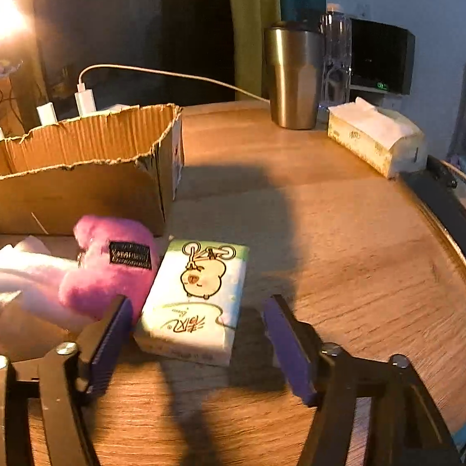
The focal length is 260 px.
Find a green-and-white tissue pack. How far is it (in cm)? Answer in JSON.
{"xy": [198, 300], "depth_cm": 11.6}
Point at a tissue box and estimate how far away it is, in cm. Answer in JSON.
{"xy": [375, 139], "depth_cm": 21.2}
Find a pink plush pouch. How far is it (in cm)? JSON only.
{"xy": [111, 267], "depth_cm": 12.6}
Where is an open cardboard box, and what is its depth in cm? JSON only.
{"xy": [70, 176], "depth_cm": 14.3}
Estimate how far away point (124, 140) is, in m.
0.252
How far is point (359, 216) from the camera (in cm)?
18.5
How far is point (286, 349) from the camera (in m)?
0.087
